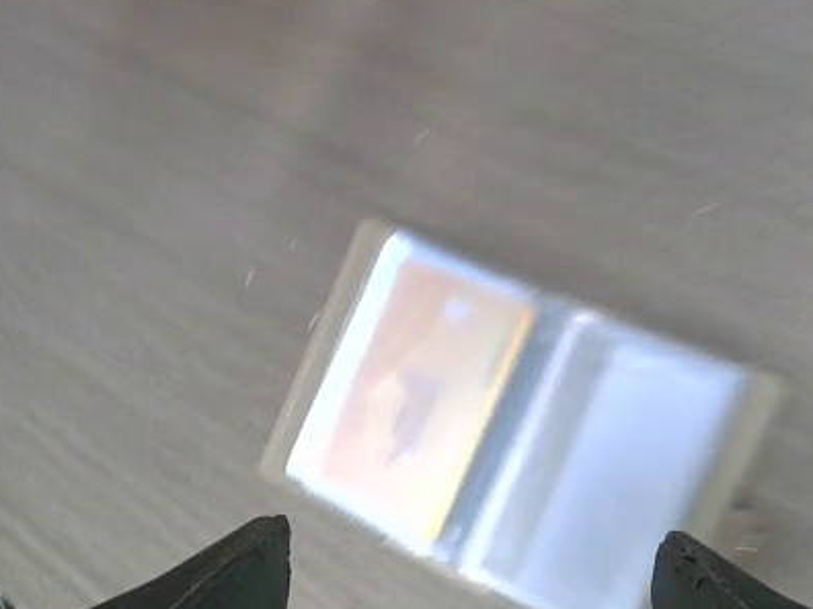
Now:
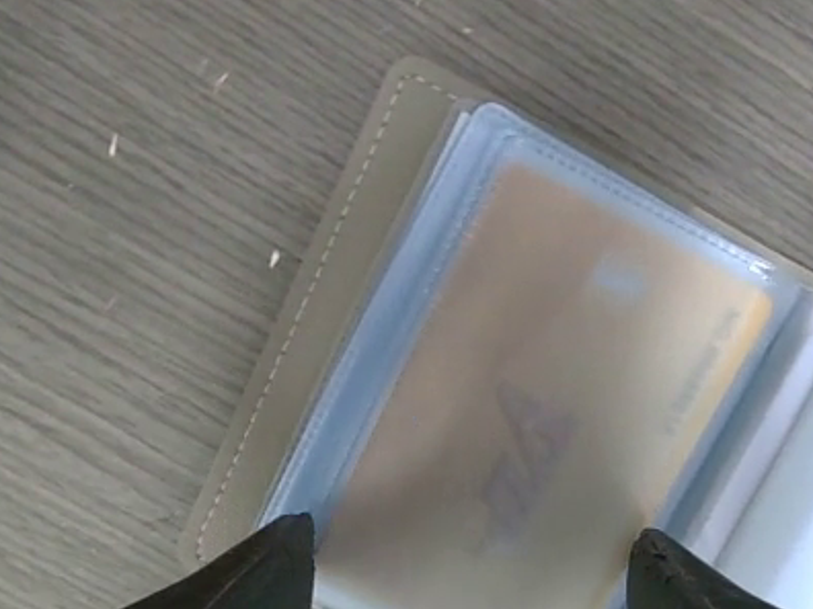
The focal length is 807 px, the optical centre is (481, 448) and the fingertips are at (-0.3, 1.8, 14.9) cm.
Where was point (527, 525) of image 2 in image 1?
[415, 445]
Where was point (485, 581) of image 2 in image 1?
[394, 477]
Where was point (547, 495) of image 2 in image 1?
[425, 428]
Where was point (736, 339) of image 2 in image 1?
[520, 335]
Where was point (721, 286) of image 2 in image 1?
[510, 307]
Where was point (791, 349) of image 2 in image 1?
[554, 337]
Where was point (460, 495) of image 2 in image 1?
[382, 432]
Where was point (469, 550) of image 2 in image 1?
[387, 461]
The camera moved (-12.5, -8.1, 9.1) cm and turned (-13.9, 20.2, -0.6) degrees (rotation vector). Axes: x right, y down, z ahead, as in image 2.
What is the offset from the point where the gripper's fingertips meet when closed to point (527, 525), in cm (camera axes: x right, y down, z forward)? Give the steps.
Same point in image 1: (415, 445)
Lens distortion: small
Without the rotation = (415, 445) rotated by (13.9, -20.2, 0.6) degrees = (99, 230)
Shift in x = 99 - 527 = -428 px
Pixels from centre = 99 - 481 = -382 px
Depth = (focal length * move right - pixels from centre * move ahead) / shift = (807 * (-12.5) - (-382) * 9.1) / (-428) = (-10087.5 - (-3476.2)) / (-428) = -6611.3 / (-428) = 15.4 cm
Right of the camera = (x - centre x) * depth / focal length = (527 - 481) * 15.4 / 807 = 0.9 cm
Down from the camera = (y - centre y) * depth / focal length = (525 - 448) * 15.4 / 807 = 1.5 cm
Offset = (right, down, depth) - fingertips = (0.9, 1.5, 15.4) - (-0.3, 1.8, 14.9) = (1.2, -0.3, 0.5) cm
Is that point where the fingertips would close? maybe
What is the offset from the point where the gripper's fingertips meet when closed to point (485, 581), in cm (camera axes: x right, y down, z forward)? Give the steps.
Same point in image 1: (394, 477)
Lens distortion: small
Without the rotation = (394, 477) rotated by (13.9, -20.2, 0.6) degrees = (75, 266)
Shift in x = 75 - 485 = -410 px
Pixels from centre = 75 - 481 = -406 px
Depth = (focal length * move right - pixels from centre * move ahead) / shift = (807 * (-12.5) - (-406) * 9.1) / (-410) = (-10087.5 - (-3694.6)) / (-410) = -6392.9 / (-410) = 15.6 cm
Right of the camera = (x - centre x) * depth / focal length = (485 - 481) * 15.6 / 807 = 0.1 cm
Down from the camera = (y - centre y) * depth / focal length = (581 - 448) * 15.6 / 807 = 2.6 cm
Offset = (right, down, depth) - fingertips = (0.1, 2.6, 15.6) - (-0.3, 1.8, 14.9) = (0.4, 0.8, 0.7) cm
Is that point where the fingertips would close? maybe
